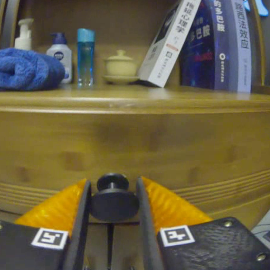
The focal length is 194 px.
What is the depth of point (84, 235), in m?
0.077
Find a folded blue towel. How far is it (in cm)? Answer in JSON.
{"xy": [0, 70], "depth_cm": 20.3}
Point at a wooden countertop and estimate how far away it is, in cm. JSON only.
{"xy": [110, 98], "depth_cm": 15.6}
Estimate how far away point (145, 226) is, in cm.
7.8
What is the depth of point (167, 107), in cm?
14.9
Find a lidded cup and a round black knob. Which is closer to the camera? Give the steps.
Lidded cup: at (120, 65), depth ~ 39.6 cm
Round black knob: at (113, 198), depth ~ 12.0 cm
Compare the depths: 12.0 < 39.6
Closer: round black knob
